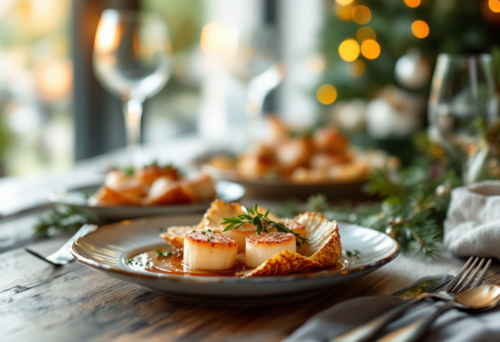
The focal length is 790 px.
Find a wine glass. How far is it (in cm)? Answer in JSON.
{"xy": [131, 62], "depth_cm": 103.5}
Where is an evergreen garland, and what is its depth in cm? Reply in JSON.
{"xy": [399, 202], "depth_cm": 90.1}
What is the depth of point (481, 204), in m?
0.769
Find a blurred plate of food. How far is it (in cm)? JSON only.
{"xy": [148, 194], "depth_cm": 92.5}
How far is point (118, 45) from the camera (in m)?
1.031
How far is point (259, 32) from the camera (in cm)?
132.8
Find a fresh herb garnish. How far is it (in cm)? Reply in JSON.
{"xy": [259, 223], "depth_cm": 67.0}
